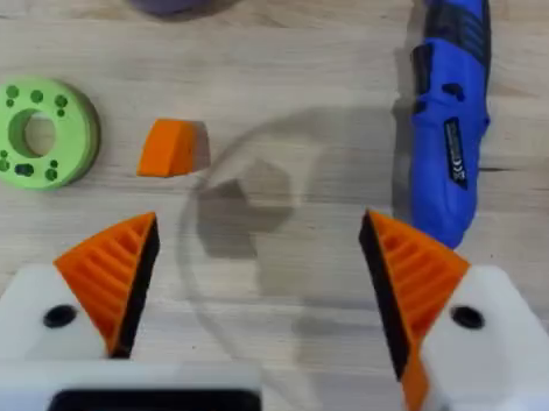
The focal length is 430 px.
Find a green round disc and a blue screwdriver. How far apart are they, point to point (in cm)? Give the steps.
Green round disc: pixel (29, 94), depth ≈ 32.9 cm
Blue screwdriver: pixel (451, 58), depth ≈ 30.2 cm
Difference in the image plane ≈ 31.3 cm
Depth difference = 32.9 - 30.2 = 2.7 cm
Total distance = sqrt(difference in the image plane^2 + depth difference^2) = sqrt(31.3^2 + 2.7^2) = 31.4 cm
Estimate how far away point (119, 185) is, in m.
0.355
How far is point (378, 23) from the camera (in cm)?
33.7
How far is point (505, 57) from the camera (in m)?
0.336
